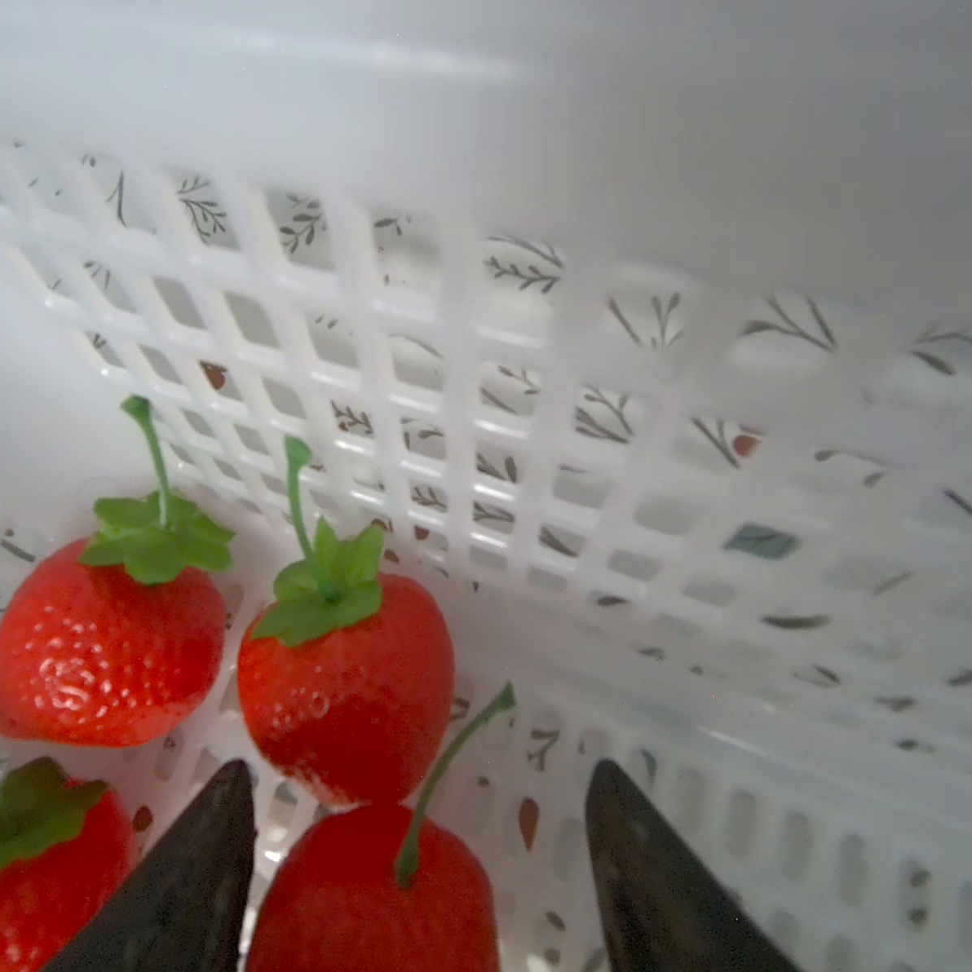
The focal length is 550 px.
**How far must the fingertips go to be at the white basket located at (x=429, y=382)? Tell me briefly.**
The white basket located at (x=429, y=382) lies roughly 6.6 cm from the fingertips.

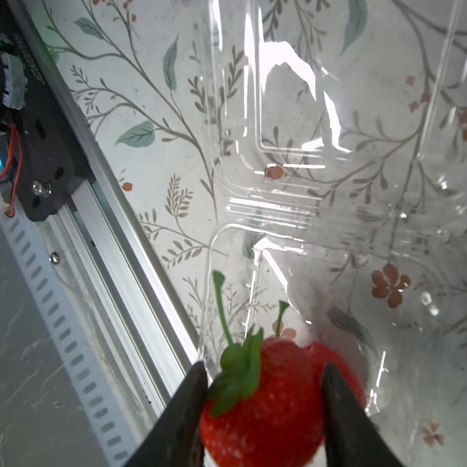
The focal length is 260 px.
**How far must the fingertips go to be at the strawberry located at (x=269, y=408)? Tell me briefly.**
The strawberry located at (x=269, y=408) lies roughly 1.9 cm from the fingertips.

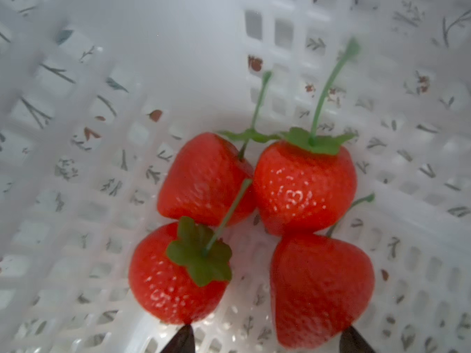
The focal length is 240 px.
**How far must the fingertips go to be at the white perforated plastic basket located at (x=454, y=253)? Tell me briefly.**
The white perforated plastic basket located at (x=454, y=253) lies roughly 9.2 cm from the fingertips.

